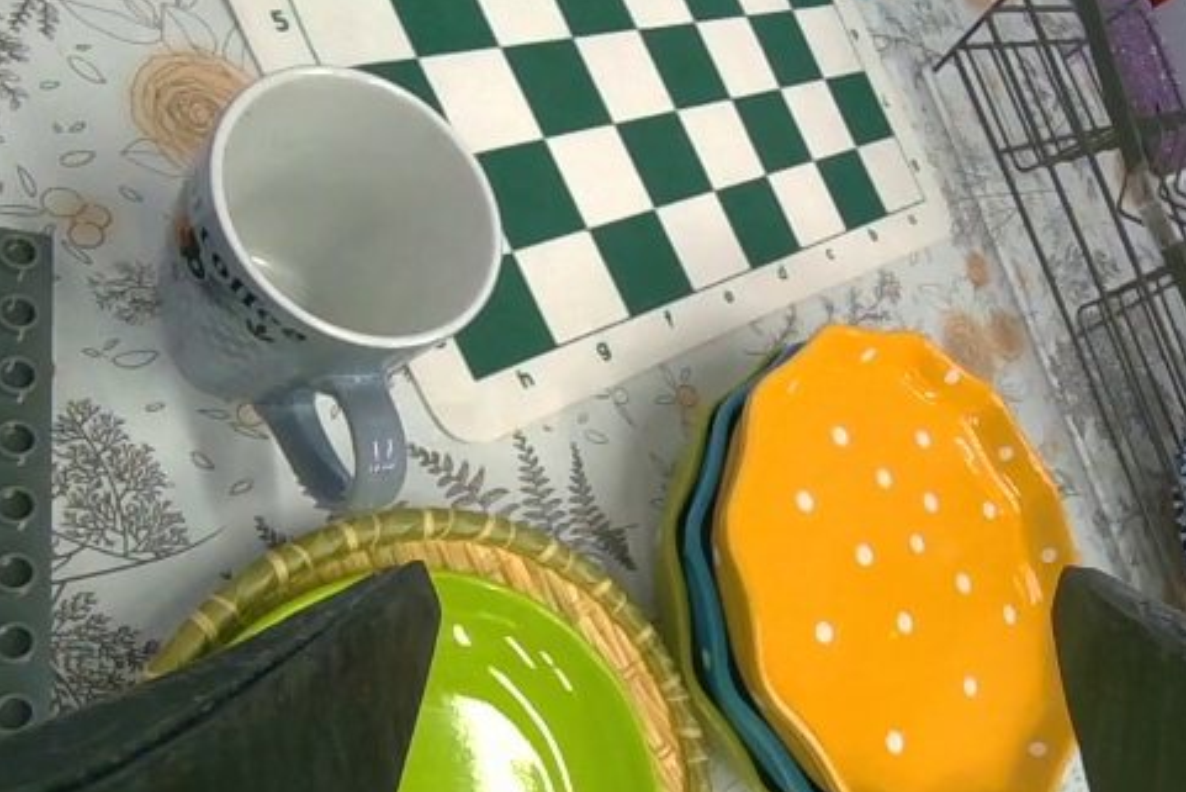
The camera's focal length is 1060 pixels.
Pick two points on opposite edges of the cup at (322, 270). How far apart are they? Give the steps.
True size ≈ 8.9 cm
Edge pixels: (259, 409), (404, 93)
Apparent size = √((404 − 259)² + (409 − 93)²) = 348 px
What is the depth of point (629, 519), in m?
0.38
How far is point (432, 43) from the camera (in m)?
0.37
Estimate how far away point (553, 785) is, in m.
0.32
